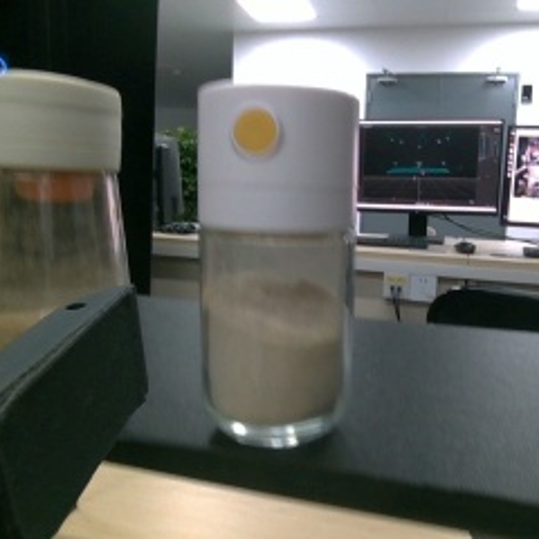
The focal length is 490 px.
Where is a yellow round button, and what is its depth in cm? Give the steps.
Position in the image: (254, 126)
Endpoints: (256, 108), (256, 153)
Size in pixels = 153 - 108 = 45 px
Actual size: about 1.5 cm
Distance from the camera = focal length * actual size / size in pixels = 490 * 1.5 / 45 = 16.3 cm
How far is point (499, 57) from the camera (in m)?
3.543
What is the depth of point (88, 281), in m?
0.215
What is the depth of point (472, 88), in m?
3.598
